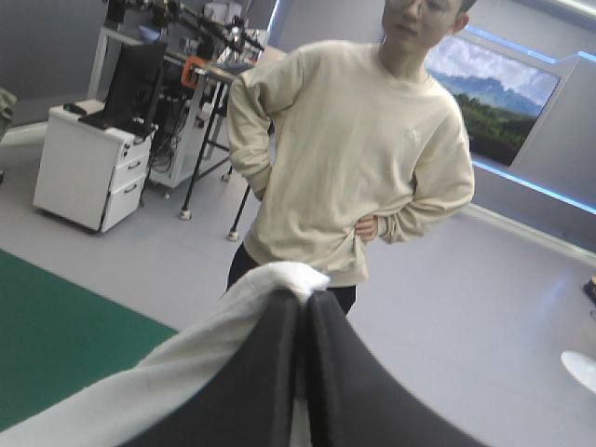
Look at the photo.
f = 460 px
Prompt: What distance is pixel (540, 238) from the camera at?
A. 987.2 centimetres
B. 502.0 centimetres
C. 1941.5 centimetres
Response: B

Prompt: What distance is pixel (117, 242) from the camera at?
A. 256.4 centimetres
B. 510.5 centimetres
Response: A

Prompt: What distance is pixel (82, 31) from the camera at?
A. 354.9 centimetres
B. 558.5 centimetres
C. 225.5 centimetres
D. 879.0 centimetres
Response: A

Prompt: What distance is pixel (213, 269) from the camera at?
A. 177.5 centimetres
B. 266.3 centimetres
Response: B

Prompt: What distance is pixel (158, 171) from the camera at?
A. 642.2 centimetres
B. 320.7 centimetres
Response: B

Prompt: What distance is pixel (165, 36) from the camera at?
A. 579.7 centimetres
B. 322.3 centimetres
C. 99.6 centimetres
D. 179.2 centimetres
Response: B

